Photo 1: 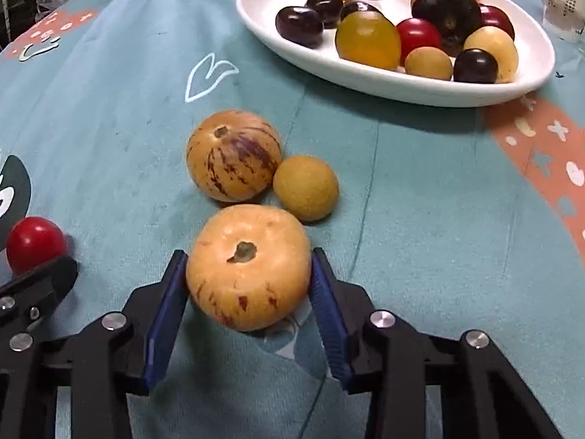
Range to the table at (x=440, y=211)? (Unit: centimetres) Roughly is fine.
13

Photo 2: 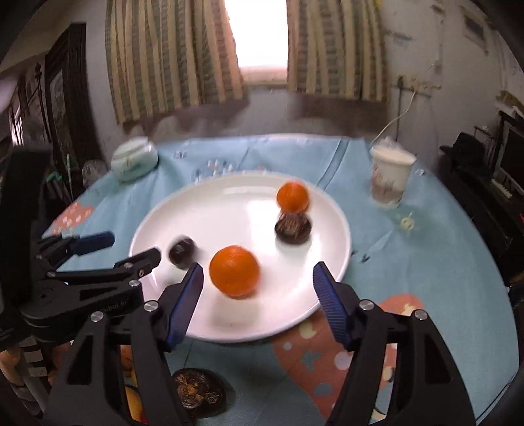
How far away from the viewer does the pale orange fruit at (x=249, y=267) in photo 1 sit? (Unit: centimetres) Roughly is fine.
10

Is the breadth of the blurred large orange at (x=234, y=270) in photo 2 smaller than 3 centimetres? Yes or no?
no

